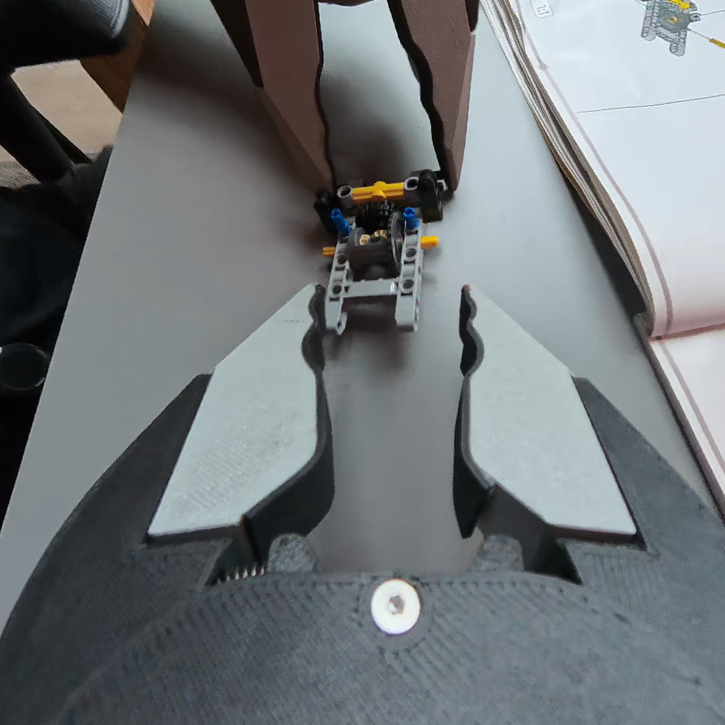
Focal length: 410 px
The depth of the spot at pixel (406, 264) is 7 inches.
Of the spot at pixel (82, 106) and the spot at pixel (484, 330), the more remote from the camera is the spot at pixel (82, 106).
The camera depth at the spot at pixel (176, 432) is 3 inches.
From the lens, the spot at pixel (137, 215) is about 9 inches away.
From the camera's viewpoint, the closer of the spot at pixel (560, 418) and the spot at pixel (640, 361) is the spot at pixel (560, 418).
The estimated distance from the spot at pixel (176, 432) to the spot at pixel (484, 330) is 3 inches.
